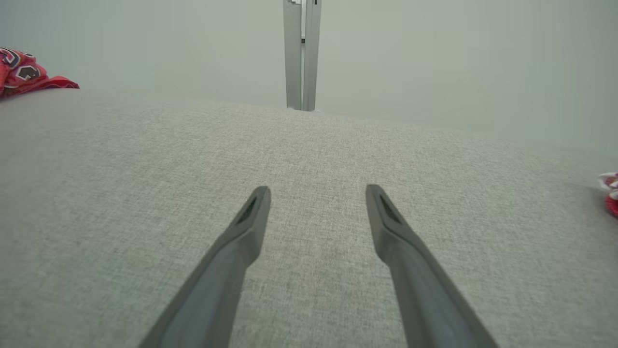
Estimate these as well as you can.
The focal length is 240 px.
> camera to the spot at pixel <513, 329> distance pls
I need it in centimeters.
11.0
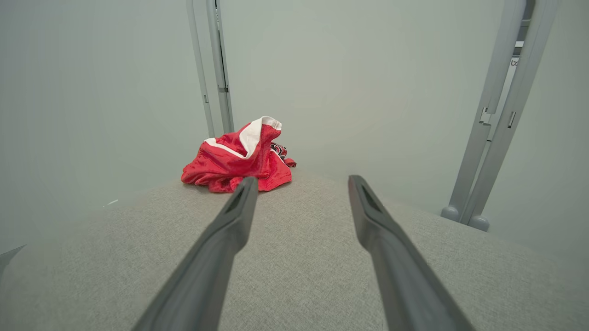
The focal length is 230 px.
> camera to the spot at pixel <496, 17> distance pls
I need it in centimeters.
43.6
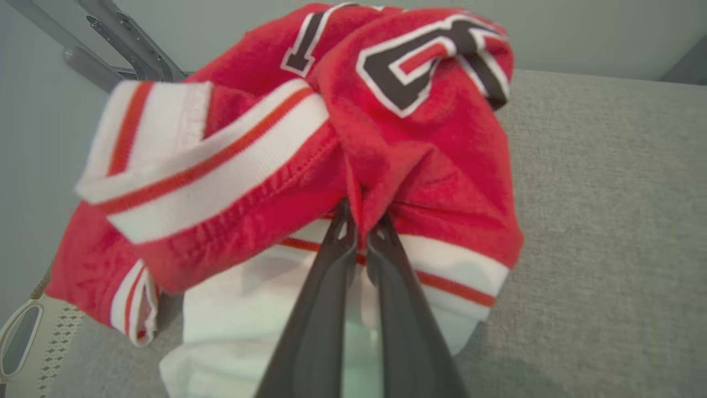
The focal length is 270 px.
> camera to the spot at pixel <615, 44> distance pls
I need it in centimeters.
34.4
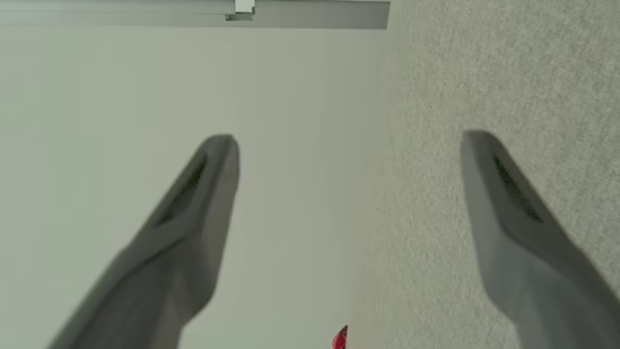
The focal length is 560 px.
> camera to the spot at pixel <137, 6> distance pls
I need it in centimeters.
72.0
